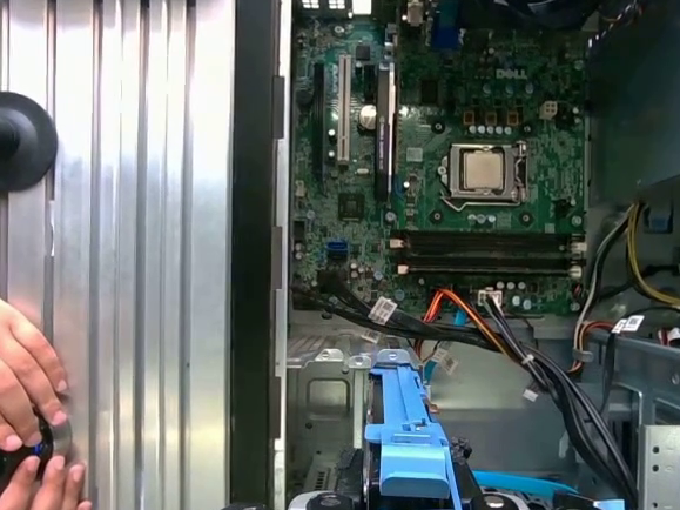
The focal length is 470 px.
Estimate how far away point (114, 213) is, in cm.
40.0
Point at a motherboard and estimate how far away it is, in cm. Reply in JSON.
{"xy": [439, 175], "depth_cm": 38.7}
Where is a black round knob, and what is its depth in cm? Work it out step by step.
Position in the image: (27, 128)
Edges: (28, 98), (28, 187)
Size in the image = 187 - 98 = 89 px
Actual size: about 7.6 cm
Depth = focal length * actual size / size in the image = 470 * 7.6 / 89 = 40.1 cm
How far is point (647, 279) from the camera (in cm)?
40.1
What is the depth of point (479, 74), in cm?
38.6
